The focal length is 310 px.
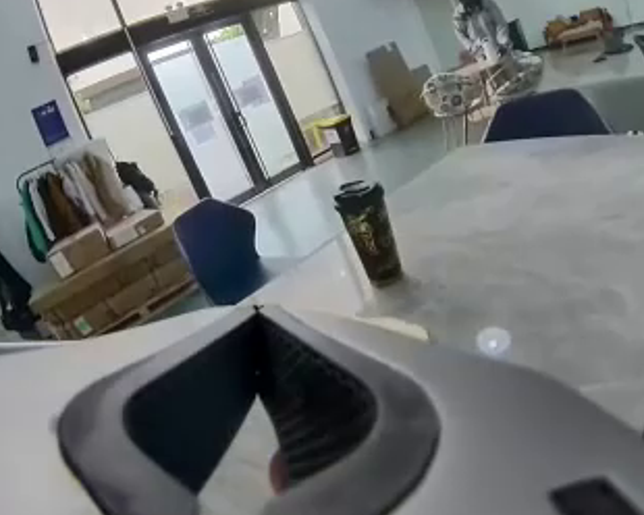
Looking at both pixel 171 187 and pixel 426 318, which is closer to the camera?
pixel 426 318

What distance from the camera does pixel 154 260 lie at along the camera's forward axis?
219.7 cm

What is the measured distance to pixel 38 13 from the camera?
1.827m

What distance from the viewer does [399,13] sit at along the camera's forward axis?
158.88 inches

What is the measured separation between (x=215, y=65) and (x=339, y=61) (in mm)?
1738

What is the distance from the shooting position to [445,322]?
478mm

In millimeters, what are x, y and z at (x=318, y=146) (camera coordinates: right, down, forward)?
(-11, -1562, 4308)

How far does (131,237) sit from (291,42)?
3.478 meters

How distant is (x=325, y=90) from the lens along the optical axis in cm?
414.5

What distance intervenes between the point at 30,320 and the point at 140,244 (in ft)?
5.391

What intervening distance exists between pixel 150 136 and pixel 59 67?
136.3cm

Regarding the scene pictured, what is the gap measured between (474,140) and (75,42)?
14.138 ft

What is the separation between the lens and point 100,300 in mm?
2025

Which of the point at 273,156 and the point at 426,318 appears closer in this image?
the point at 426,318

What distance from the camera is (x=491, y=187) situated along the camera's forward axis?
0.719m

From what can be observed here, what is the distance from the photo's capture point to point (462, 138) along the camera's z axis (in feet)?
9.060

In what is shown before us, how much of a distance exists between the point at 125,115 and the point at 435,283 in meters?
3.699

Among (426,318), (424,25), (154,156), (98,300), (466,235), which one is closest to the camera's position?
(426,318)

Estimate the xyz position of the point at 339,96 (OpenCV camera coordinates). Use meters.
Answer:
(0.326, -2.278, 4.155)

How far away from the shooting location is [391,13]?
155.83 inches

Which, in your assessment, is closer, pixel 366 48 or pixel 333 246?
pixel 333 246

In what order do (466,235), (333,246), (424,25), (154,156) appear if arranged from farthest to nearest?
(424,25) > (154,156) > (333,246) > (466,235)

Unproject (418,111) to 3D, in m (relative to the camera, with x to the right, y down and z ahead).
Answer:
(1.511, -2.072, 4.319)
